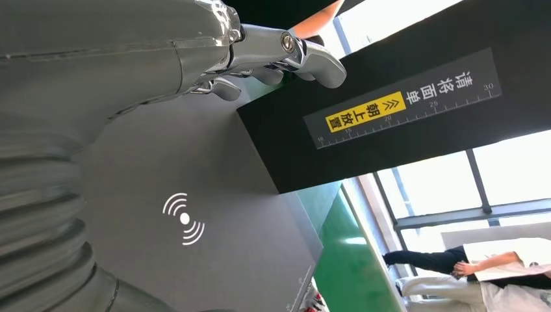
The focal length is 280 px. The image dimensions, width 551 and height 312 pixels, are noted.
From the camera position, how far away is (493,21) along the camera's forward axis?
0.828ft

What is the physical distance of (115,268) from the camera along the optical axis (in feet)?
0.714

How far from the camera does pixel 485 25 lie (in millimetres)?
256

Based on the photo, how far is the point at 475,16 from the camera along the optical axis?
256 millimetres

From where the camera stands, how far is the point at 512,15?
0.246 m

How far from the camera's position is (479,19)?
0.839ft

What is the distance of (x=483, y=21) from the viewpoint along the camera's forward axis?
10.06 inches

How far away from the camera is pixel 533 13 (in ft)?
0.789

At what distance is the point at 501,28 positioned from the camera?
0.827 ft
